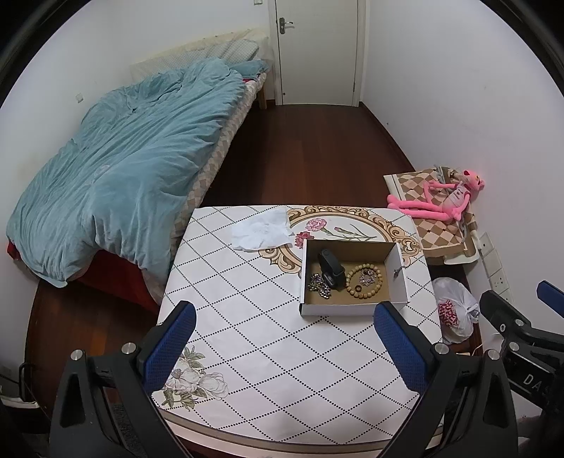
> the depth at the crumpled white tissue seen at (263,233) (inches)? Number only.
18.3
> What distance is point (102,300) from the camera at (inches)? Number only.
33.4
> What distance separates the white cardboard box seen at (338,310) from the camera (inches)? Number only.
12.9
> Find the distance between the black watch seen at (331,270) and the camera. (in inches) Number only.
14.4
